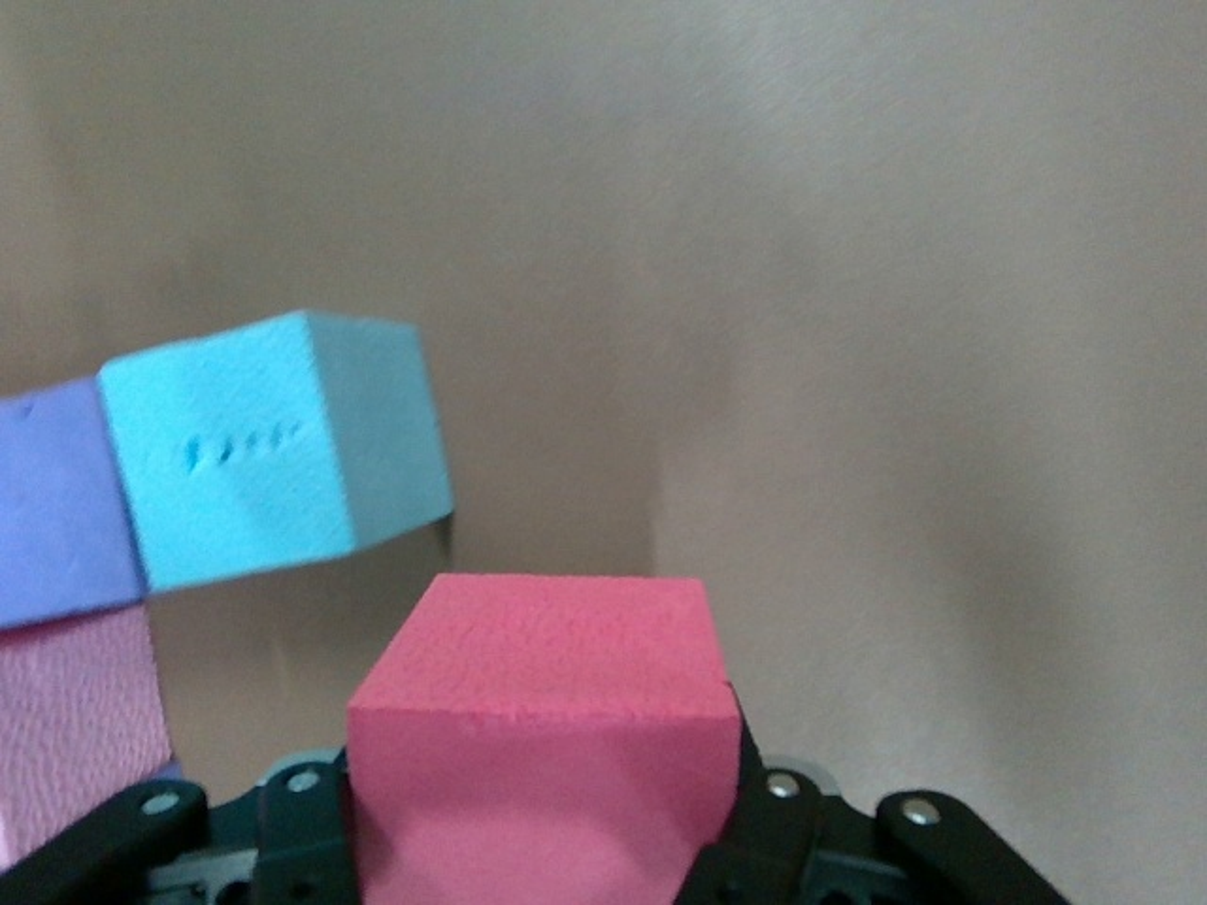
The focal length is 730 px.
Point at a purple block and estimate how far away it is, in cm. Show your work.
Pixel: (55, 502)
Edge pixels: (30, 395), (74, 613)
Size in the image = √((74 - 30)² + (613 - 395)²) = 222 px
Actual size ≈ 5.8 cm
Depth = focal length × actual size / size in the image = 730 × 5.8 / 222 = 19.1 cm
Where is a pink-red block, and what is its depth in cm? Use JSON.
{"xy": [538, 687], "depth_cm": 11.3}
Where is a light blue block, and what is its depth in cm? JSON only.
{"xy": [274, 444], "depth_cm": 17.4}
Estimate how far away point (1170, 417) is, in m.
0.19
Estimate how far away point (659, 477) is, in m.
0.22
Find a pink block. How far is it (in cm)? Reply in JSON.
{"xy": [74, 728], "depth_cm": 22.5}
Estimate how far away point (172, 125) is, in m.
0.23
